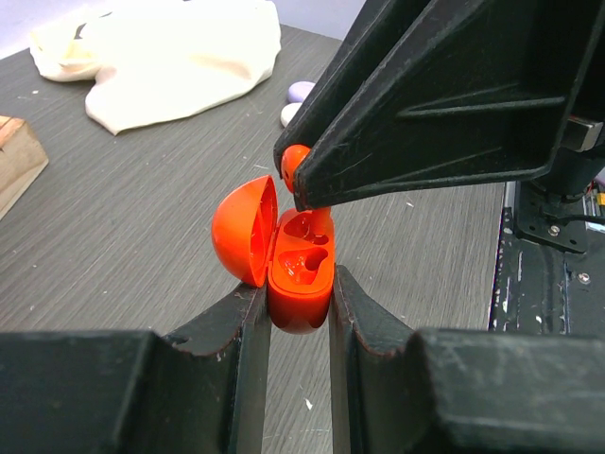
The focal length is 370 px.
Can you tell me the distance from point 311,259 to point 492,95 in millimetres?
73

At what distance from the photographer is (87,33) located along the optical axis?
0.495m

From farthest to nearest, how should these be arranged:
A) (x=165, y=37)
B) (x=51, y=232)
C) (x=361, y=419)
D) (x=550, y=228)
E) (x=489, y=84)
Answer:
(x=165, y=37)
(x=550, y=228)
(x=51, y=232)
(x=489, y=84)
(x=361, y=419)

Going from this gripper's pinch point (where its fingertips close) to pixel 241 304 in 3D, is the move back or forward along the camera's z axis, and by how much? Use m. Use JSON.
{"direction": "back", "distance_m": 0.052}

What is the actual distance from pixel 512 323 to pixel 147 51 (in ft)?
1.646

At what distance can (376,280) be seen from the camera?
0.334 metres

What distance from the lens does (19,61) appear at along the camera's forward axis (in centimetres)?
52.5

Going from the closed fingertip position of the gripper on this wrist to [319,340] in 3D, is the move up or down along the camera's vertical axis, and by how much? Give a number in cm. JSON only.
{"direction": "down", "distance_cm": 7.1}

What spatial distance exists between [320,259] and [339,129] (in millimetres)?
43

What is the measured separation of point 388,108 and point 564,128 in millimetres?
57

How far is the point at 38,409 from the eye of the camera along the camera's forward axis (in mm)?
30

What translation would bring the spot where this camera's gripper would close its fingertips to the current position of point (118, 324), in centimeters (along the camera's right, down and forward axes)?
(-14.1, 5.8, 13.7)

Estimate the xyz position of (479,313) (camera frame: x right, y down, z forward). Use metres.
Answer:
(0.154, 0.074, 0.319)

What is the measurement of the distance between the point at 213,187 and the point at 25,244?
177mm

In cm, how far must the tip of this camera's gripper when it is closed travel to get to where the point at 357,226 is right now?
23.3

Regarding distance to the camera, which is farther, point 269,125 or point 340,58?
point 269,125

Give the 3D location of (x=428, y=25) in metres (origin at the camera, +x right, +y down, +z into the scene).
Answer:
(0.032, -0.052, 0.094)

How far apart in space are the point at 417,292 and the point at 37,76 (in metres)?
0.566

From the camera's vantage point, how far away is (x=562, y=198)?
405mm

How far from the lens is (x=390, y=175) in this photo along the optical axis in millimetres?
114

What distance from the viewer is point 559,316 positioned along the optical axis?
0.322 m

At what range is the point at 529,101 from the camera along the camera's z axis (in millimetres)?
105

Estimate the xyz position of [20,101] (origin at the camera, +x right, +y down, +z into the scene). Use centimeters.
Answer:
(-35.7, -16.0, 46.4)

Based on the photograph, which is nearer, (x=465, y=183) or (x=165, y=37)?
(x=465, y=183)

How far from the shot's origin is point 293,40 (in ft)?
2.117

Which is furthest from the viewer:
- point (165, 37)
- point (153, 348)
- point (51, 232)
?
point (165, 37)

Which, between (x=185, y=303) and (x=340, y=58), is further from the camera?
(x=185, y=303)
